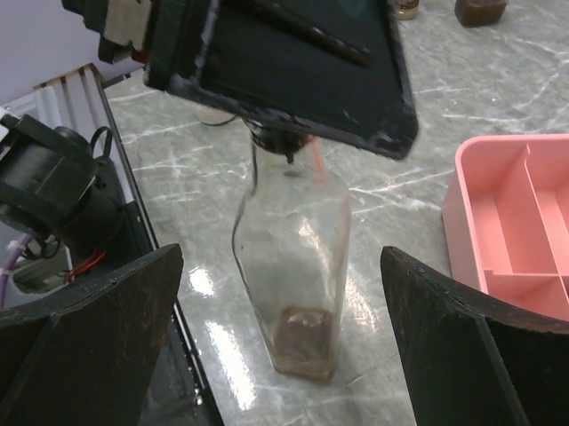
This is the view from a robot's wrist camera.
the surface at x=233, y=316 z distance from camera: 33.5 cm
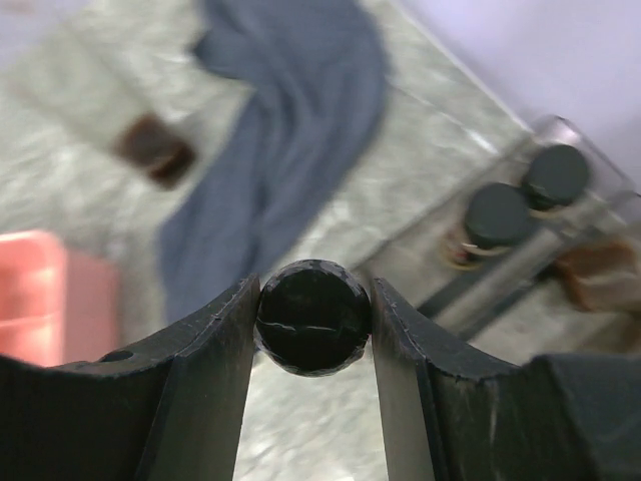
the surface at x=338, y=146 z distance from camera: 35.9 cm
